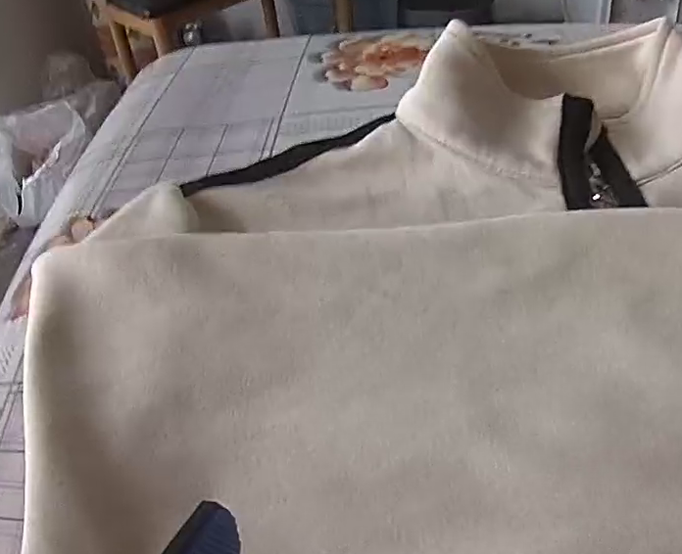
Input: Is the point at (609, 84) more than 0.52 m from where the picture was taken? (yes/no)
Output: no
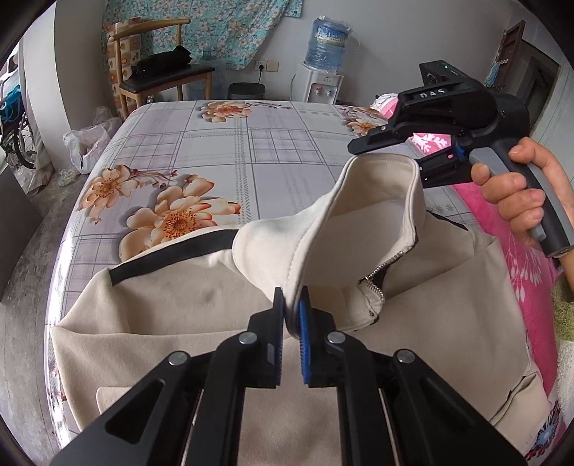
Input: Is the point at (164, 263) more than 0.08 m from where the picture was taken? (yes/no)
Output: yes
